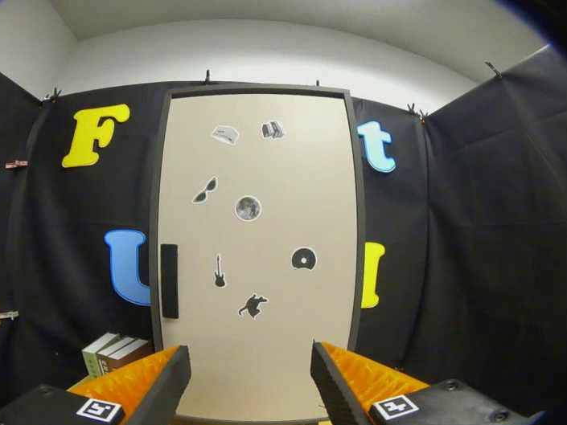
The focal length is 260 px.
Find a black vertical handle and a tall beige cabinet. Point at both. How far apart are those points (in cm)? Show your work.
Black vertical handle: pixel (169, 281), depth: about 42.2 cm
Tall beige cabinet: pixel (256, 258), depth: about 42.8 cm
Difference across the image: about 15.7 cm
Depth difference = 42.8 - 42.2 = 0.6 cm
Straight-line distance = sqrt(difference across the image^2 + depth difference^2) = sqrt(15.7^2 + 0.6^2) = 15.7 cm
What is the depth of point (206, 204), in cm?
44.0
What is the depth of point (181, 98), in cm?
45.7
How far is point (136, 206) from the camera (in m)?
0.852
